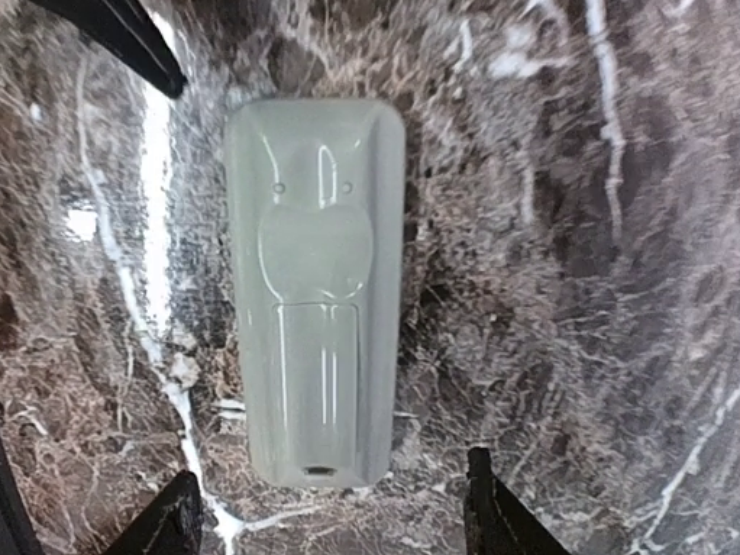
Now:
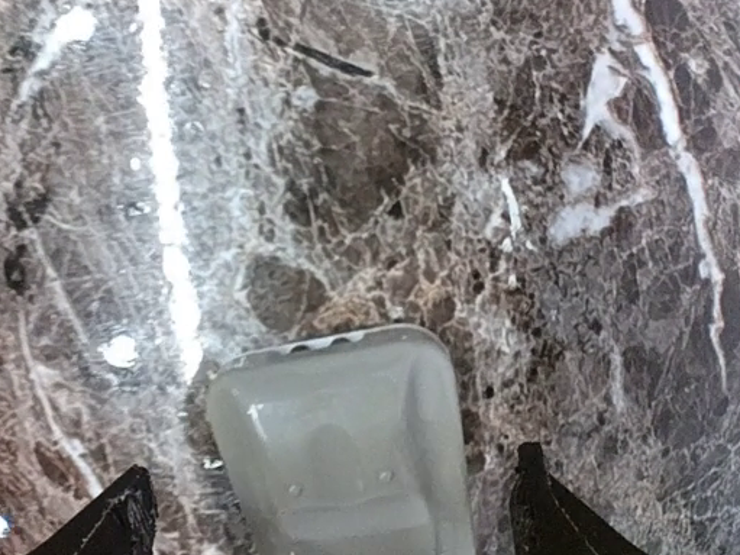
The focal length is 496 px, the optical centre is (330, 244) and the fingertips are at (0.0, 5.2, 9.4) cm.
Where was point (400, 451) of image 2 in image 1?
[359, 173]
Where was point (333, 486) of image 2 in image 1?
[307, 190]
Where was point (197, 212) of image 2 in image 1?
[246, 0]
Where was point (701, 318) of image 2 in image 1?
[600, 169]
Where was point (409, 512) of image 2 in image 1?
[357, 224]
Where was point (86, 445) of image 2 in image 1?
[107, 175]
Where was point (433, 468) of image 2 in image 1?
[379, 195]
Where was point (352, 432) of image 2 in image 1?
[328, 152]
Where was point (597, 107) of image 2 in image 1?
out of view
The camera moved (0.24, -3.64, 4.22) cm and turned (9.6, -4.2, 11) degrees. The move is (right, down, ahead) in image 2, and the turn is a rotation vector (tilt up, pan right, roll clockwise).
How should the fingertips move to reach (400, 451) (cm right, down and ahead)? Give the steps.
In image 1: (359, 173)
Lens distortion: large, but it has little effect on this depth
Without the rotation = (359, 173) rotated by (-9.6, 4.2, -11) degrees = (389, 248)
Shift in y = 248 - 451 = -203 px
Pixels from centre = 248 - 244 = 4 px
Depth = (focal length · move down - pixels from centre · move ahead) / shift = (496 · (-3.64) - 4 · 4.22) / (-203) = (-1805.44 - 16.88) / (-203) = -1822.32 / (-203) = 9.0 cm
Right of the camera ≈ 1.4 cm
Down from the camera ≈ 4.0 cm
From the fingertips = (right, down, depth) - fingertips = (1.4, 4.0, 9.0) - (0.0, 5.2, 9.4) = (1.4, -1.2, -0.4) cm
Is that point where the fingertips would close? maybe
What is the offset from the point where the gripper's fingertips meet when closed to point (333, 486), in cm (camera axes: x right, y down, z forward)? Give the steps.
In image 1: (307, 190)
Lens distortion: too large to triangulate
Depth ≈ 8.6 cm
Right of the camera ≈ 0.1 cm
Down from the camera ≈ 4.5 cm
From the fingertips = (right, down, depth) - fingertips = (0.1, 4.5, 8.6) - (0.0, 5.2, 9.4) = (0.1, -0.7, -0.8) cm
Is that point where the fingertips would close? yes
